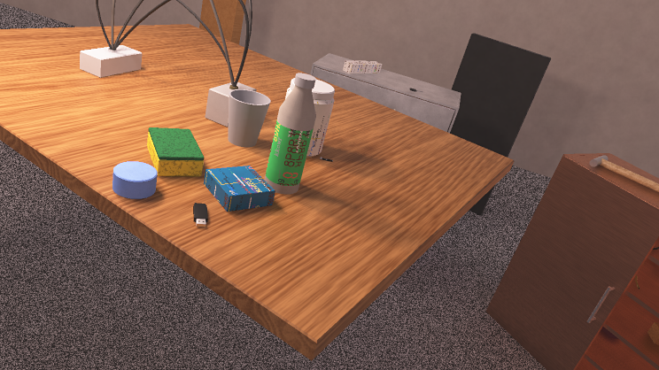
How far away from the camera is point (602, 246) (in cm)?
175.7

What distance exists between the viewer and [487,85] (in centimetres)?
277.2

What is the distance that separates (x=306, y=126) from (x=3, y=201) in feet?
5.941

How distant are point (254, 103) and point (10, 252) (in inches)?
53.67

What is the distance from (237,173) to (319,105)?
213mm

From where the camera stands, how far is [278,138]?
77.3cm

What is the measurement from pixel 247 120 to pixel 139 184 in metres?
0.262

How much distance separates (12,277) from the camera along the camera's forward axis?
169.5cm

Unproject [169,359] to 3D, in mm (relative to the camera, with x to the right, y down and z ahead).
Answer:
(-489, 534, 1564)

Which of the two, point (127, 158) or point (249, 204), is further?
point (127, 158)

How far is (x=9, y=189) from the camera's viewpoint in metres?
2.113

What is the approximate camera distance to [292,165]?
2.580ft

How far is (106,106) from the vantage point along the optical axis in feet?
3.071

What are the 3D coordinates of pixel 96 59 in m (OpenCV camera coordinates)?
(-0.474, -0.255, 1.038)

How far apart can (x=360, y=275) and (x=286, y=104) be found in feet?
0.888

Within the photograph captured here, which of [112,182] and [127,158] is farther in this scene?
[127,158]

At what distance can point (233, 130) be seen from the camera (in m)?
0.911

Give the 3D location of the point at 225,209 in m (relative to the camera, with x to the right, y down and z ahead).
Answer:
(-0.147, 0.034, 0.724)

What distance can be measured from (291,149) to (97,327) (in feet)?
3.867

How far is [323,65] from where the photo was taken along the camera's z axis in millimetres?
2115
